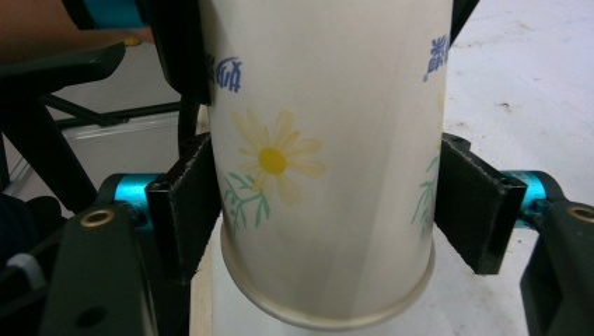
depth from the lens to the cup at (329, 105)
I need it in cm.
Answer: 6.4 centimeters
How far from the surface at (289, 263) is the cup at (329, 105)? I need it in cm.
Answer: 4.4 centimeters
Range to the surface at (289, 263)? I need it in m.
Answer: 0.082 meters
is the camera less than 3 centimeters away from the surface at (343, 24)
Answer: no
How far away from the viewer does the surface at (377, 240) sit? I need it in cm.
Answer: 7.8 centimeters
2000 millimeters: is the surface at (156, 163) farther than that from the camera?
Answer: no
